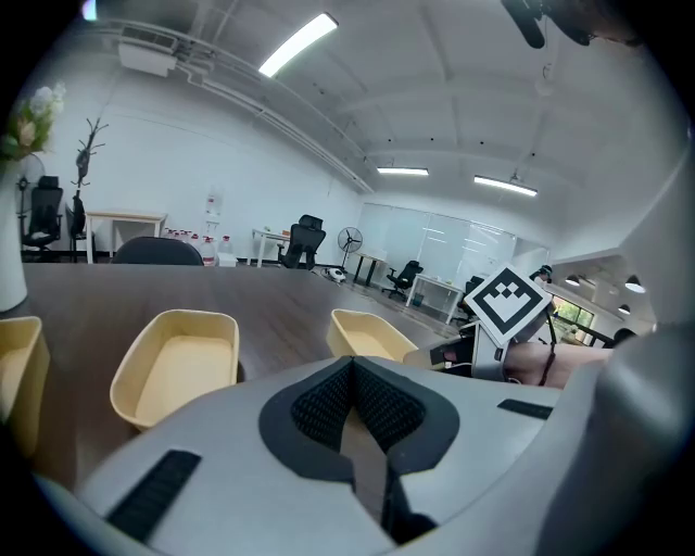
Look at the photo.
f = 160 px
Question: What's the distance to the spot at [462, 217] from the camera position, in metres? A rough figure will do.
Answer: Around 3.43 metres.

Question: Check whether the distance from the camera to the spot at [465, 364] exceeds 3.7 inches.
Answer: Yes.

